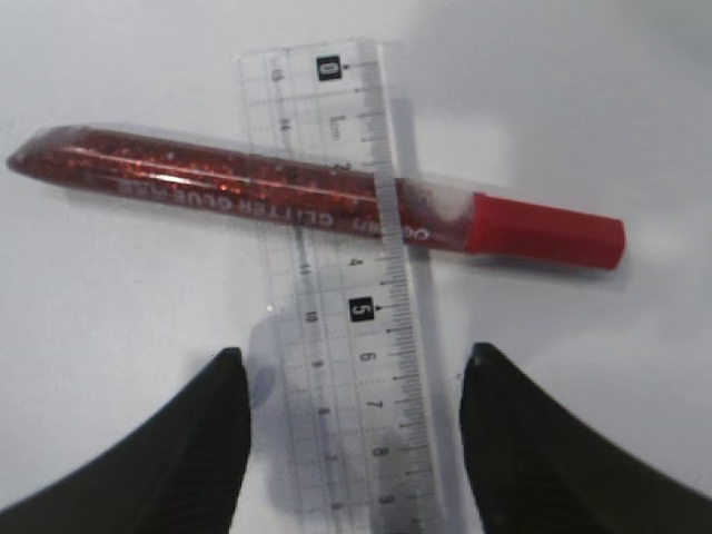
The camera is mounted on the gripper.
> Which way should you move, and how far in each direction, so you point directly at the red glitter glue pen in meters? No need to be exact.
right: 0.02 m / up: 0.03 m
> Which way should you move, and how far in each direction, so you point directly at the ruler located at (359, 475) in meters? No need to be exact.
right: 0.00 m / down: 0.02 m
> I'd like the distance from the camera to the ruler. I need it in meters. No need to be exact.
about 0.12 m
